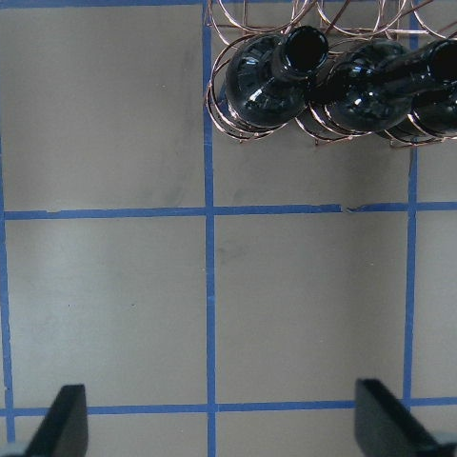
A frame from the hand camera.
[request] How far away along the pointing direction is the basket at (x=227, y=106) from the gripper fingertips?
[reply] Estimated 9.4 inches.
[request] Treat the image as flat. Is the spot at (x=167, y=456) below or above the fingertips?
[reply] In the image, the spot at (x=167, y=456) is below the fingertips.
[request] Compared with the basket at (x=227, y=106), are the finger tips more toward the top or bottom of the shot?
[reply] The finger tips are closer to the bottom edge than the basket at (x=227, y=106).
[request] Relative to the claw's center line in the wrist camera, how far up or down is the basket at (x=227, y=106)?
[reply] 5.7 inches up.
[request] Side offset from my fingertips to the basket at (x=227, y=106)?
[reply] 0.9 inches right.
